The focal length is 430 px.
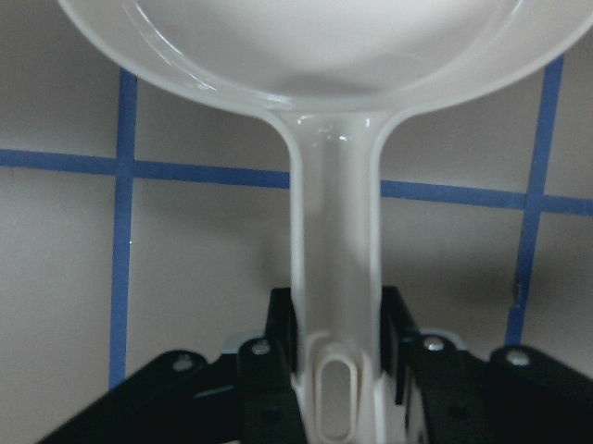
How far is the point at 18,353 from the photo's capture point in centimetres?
25.2

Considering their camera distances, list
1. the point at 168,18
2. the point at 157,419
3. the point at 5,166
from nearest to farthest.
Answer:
the point at 157,419
the point at 168,18
the point at 5,166

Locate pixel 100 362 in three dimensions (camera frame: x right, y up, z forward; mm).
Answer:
(-119, -84, 254)

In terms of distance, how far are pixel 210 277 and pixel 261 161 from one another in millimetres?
74

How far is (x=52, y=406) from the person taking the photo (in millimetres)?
255

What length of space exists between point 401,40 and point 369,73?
19 mm

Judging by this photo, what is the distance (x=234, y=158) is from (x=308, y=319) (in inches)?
5.01

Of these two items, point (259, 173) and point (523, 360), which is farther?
point (259, 173)

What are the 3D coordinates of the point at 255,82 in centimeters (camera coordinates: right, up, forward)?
(-1.9, 5.9, 18.3)

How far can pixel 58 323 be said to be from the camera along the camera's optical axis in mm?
252

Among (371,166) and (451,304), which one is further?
(451,304)

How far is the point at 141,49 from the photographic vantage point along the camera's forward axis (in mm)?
164

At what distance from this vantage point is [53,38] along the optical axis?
0.779ft

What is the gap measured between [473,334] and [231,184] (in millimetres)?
168

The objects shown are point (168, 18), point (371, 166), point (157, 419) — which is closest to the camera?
point (157, 419)

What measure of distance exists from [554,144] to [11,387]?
35.1 centimetres

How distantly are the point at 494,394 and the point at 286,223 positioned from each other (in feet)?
0.524

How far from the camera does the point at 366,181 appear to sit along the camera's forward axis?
14.8 cm

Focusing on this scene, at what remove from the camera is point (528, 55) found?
153 millimetres

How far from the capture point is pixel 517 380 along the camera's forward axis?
9.9cm

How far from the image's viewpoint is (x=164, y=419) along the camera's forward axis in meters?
0.093

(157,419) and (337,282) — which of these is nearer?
(157,419)

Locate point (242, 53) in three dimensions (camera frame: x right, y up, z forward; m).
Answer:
(-0.025, 0.071, 0.180)
